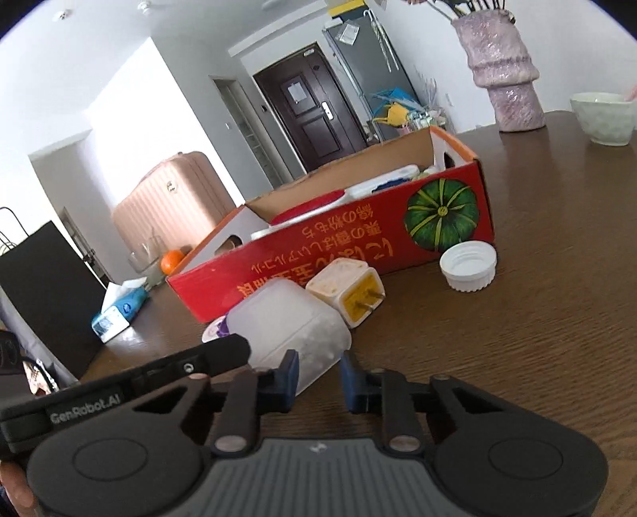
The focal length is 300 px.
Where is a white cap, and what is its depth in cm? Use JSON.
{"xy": [467, 266], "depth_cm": 17.9}
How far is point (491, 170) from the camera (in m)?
0.318
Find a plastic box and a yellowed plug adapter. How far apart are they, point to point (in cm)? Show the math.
Plastic box: pixel (286, 318), depth: about 17.8 cm
Yellowed plug adapter: pixel (350, 290), depth: about 19.8 cm
Offset across the image: about 4.4 cm
Depth offset = 19.8 - 17.8 = 2.0 cm
Total distance = sqrt(offset across the image^2 + depth offset^2) = sqrt(4.4^2 + 2.0^2) = 4.8 cm
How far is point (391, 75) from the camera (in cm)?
233.1
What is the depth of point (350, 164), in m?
0.404
